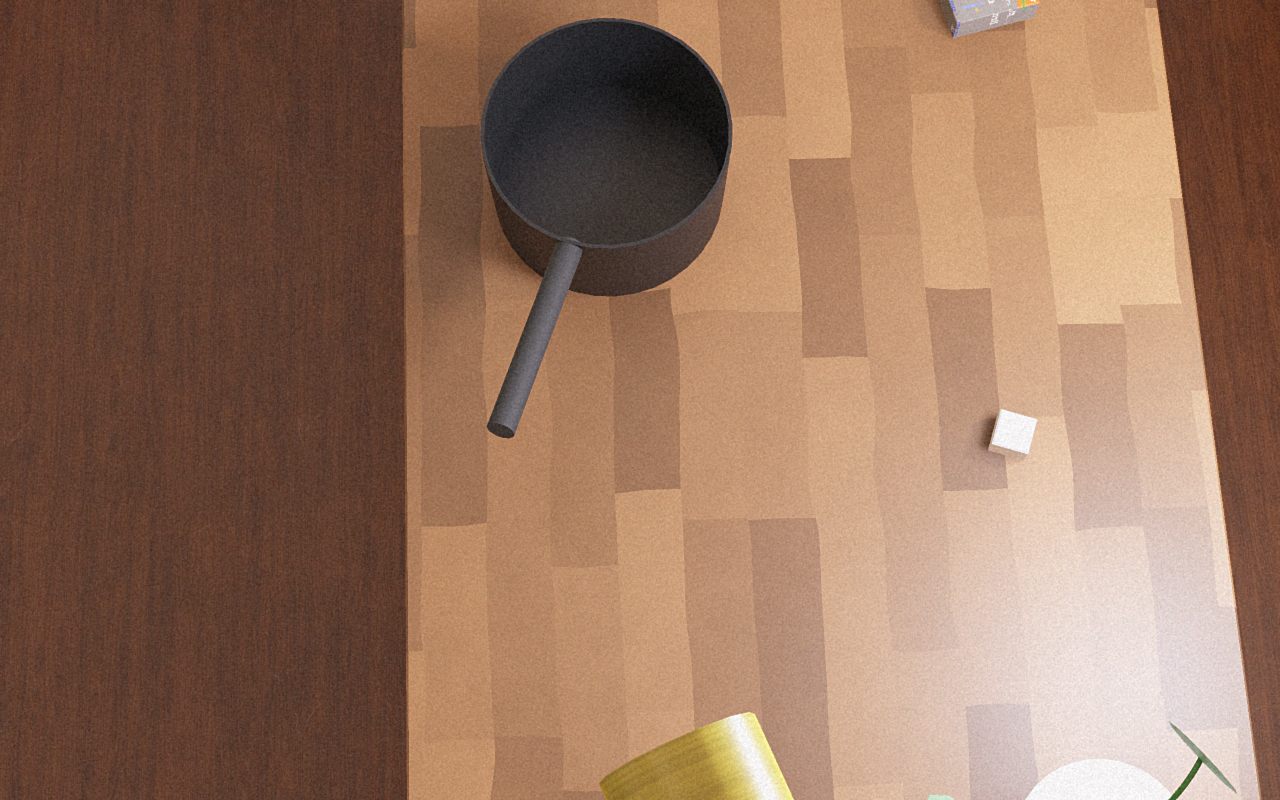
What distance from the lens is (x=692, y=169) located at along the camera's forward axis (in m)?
1.71

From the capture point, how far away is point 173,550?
255.0 centimetres

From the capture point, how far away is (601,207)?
1697 millimetres

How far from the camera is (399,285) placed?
2.66 m

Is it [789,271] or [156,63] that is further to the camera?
[156,63]

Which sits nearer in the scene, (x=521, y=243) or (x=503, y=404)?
(x=503, y=404)

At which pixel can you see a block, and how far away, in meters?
(1012, 434), 1.618 meters

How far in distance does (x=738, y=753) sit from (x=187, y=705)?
1.78 metres

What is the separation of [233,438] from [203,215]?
315mm

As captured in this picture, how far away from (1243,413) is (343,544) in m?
1.17

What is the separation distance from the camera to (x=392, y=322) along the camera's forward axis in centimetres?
264.1

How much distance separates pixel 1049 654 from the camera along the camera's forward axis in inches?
62.46

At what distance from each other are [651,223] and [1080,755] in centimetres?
55.3

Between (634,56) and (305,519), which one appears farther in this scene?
(305,519)

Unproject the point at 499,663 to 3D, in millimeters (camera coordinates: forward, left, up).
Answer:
(1585, 110, -207)

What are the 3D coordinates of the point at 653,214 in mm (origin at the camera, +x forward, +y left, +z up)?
(1695, -11, 156)

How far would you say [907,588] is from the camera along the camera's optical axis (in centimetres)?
160.3

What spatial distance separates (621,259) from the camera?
1594 mm
